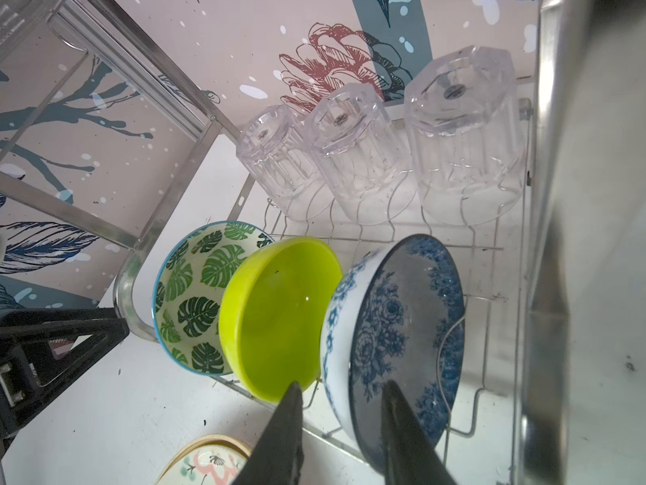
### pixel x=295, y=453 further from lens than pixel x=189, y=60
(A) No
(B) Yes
(A) No

